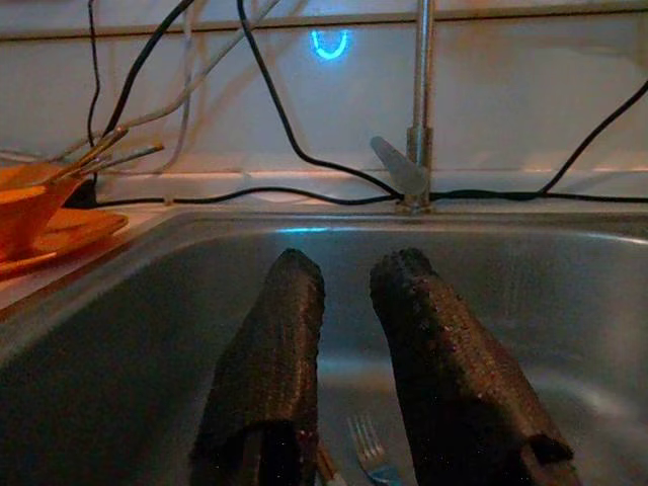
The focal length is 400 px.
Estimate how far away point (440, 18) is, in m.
0.42
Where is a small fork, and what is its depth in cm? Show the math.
Location: (370, 452)
Edges: (358, 461), (383, 448)
Size in the image = √((383 - 358)² + (461 - 448)²) = 28 px
Actual size ≈ 2.5 cm
Depth = focal length · actual size / size in the image = 400 · 2.5 / 28 = 35.7 cm
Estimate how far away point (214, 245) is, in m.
0.39
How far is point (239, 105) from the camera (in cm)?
47.5
